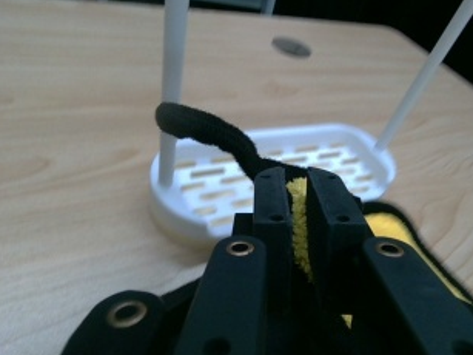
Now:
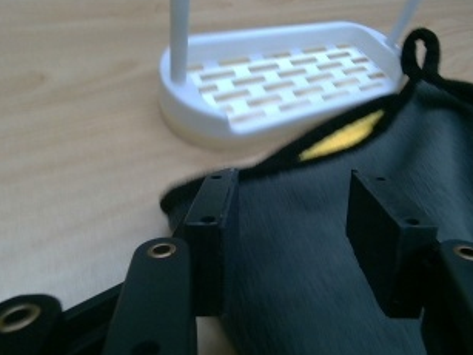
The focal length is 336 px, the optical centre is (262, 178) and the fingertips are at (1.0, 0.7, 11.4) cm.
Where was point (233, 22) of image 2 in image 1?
[235, 113]
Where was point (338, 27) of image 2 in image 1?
[330, 130]
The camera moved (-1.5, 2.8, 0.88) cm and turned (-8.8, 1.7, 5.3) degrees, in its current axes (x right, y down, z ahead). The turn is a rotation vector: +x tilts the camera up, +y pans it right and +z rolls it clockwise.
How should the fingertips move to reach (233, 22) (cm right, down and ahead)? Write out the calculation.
Same point in image 1: (235, 113)
Lens distortion: small
Without the rotation = (235, 113) rotated by (8.8, -1.7, -5.3) degrees = (215, 61)
Shift in y = 61 − 22 = 39 px
Pixels from centre = 61 − 178 = -117 px
Depth = (focal length × move down − pixels from centre × move ahead) ÷ shift = (336 × 2.8 − (-117) × 0.88) ÷ 39 = (940.8 − (-102.96)) ÷ 39 = 1043.76 ÷ 39 = 26.8 cm
Right of the camera = (x − centre x) × depth ÷ focal length = (233 − 262) × 26.8 ÷ 336 = -2.3 cm
Down from the camera = (y − centre y) × depth ÷ focal length = (22 − 178) × 26.8 ÷ 336 = -12.4 cm
From the fingertips = (right, down, depth) − fingertips = (-2.3, -12.4, 26.8) − (1.0, 0.7, 11.4) = (-3.3, -13.1, 15.4) cm
Between the fingers? no
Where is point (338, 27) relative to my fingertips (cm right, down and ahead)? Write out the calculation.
Same point in image 1: (330, 130)
Lens distortion: small
Without the rotation = (330, 130) rotated by (8.8, -1.7, -5.3) degrees = (315, 70)
Shift in y = 70 − 27 = 43 px
Pixels from centre = 70 − 178 = -108 px
Depth = (focal length × move down − pixels from centre × move ahead) ÷ shift = (336 × 2.8 − (-108) × 0.88) ÷ 43 = (940.8 − (-95.04)) ÷ 43 = 1035.84 ÷ 43 = 24.1 cm
Right of the camera = (x − centre x) × depth ÷ focal length = (338 − 262) × 24.1 ÷ 336 = 5.5 cm
Down from the camera = (y − centre y) × depth ÷ focal length = (27 − 178) × 24.1 ÷ 336 = -10.8 cm
From the fingertips = (right, down, depth) − fingertips = (5.5, -10.8, 24.1) − (1.0, 0.7, 11.4) = (4.5, -11.5, 12.7) cm
Between the fingers? no
